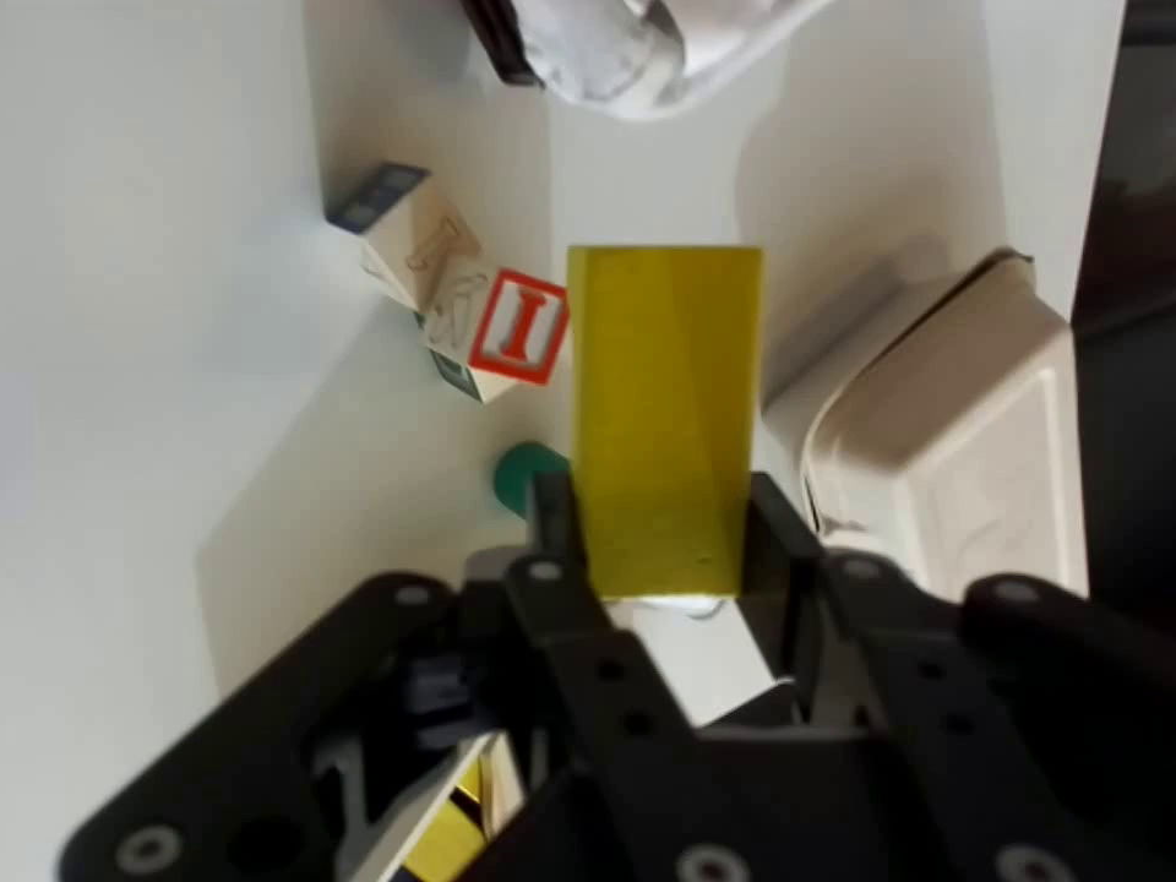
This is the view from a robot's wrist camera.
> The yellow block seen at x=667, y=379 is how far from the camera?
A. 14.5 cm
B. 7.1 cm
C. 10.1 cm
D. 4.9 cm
A
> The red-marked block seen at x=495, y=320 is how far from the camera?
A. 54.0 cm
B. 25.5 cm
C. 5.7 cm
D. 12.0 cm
B
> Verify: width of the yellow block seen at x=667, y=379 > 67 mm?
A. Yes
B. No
B
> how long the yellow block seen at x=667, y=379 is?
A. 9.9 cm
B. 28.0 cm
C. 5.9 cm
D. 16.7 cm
C
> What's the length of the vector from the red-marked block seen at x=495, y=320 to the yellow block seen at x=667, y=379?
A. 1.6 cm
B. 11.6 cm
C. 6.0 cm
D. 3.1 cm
B
